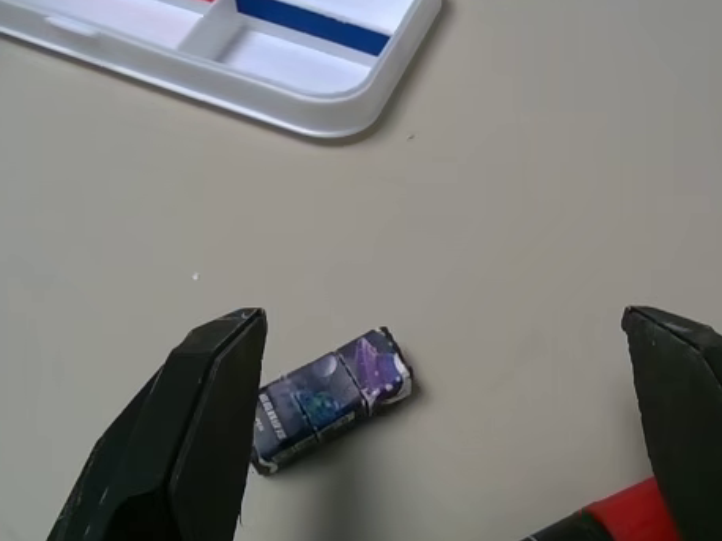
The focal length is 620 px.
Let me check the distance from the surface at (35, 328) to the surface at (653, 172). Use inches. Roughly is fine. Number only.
7
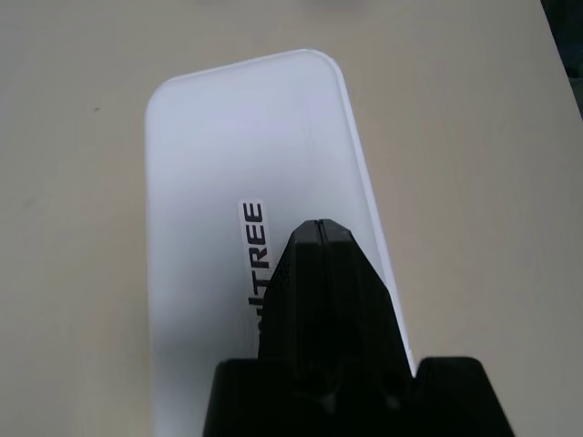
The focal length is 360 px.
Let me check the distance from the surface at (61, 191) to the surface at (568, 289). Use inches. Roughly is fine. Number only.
9
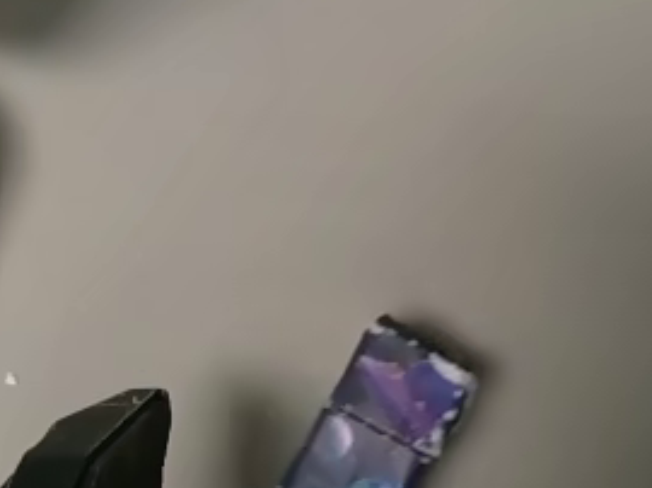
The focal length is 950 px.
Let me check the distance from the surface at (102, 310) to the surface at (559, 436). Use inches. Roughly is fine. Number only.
3
